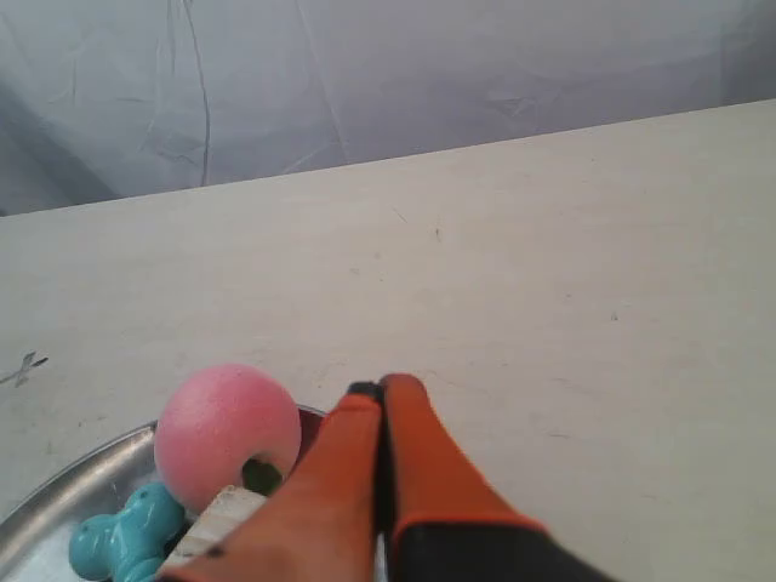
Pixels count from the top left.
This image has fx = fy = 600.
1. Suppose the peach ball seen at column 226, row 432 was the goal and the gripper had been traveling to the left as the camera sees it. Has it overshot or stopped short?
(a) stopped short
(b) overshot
a
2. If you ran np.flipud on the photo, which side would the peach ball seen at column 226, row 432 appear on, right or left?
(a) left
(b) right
a
